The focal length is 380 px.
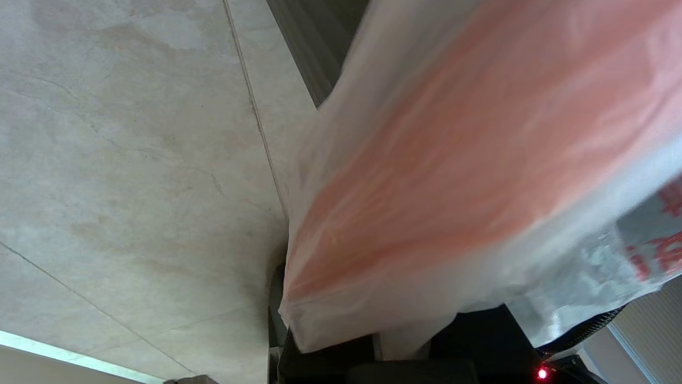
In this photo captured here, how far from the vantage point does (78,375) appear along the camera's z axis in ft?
2.156

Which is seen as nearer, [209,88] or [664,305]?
[209,88]

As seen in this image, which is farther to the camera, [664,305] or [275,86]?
[664,305]

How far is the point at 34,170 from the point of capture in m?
0.368

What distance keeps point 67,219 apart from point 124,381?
1.660 ft

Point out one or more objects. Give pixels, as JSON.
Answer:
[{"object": "bag", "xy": [467, 161]}]

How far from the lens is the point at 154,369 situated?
2.571 ft

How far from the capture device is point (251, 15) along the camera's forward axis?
32.4cm

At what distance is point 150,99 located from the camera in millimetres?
350

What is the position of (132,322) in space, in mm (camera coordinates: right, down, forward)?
(-350, 219, 624)

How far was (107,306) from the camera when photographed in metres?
0.569

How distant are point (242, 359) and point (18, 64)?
2.581 feet

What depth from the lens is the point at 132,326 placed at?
63.7 cm

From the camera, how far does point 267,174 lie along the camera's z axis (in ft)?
1.546

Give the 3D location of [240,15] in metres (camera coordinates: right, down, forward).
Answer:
(-0.086, -0.150, 0.321)

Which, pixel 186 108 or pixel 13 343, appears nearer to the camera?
pixel 186 108

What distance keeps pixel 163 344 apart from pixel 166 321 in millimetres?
101

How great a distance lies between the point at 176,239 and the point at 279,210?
0.141 meters
